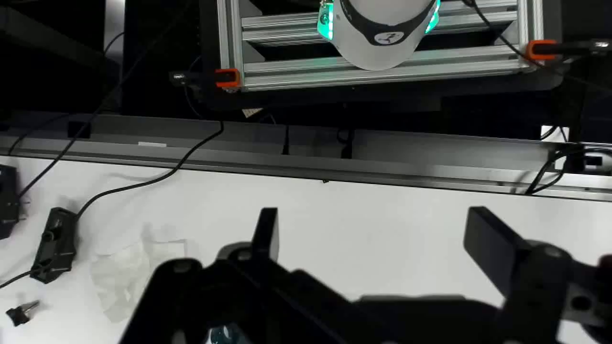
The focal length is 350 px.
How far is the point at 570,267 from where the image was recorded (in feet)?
0.36

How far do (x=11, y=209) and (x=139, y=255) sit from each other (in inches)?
9.19

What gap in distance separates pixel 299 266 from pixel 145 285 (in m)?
0.29

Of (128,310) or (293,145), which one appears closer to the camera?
(128,310)

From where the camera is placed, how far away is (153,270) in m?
0.64

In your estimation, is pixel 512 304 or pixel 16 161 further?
pixel 16 161

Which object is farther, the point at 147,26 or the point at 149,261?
the point at 147,26

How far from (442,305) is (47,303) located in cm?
79.4

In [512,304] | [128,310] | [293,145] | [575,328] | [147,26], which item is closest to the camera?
[512,304]

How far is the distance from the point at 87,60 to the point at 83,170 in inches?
32.25

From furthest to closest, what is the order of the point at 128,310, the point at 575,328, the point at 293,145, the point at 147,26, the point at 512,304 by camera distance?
the point at 147,26 → the point at 293,145 → the point at 128,310 → the point at 575,328 → the point at 512,304

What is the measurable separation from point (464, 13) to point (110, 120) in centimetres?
86.8

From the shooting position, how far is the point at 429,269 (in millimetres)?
591

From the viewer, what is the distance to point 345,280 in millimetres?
603

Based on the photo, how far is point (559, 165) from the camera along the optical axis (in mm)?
681

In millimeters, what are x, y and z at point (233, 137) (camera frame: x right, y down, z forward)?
(-197, -96, 920)

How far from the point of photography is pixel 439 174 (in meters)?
0.62

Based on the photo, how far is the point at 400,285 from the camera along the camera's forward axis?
0.60m

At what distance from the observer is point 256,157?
0.66 m

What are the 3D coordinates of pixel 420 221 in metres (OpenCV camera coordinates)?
(0.189, 0.079, 0.591)

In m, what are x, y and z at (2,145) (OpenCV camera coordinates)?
(-0.588, -0.056, 0.676)

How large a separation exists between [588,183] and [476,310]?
2.194ft

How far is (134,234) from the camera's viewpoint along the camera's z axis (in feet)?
2.09
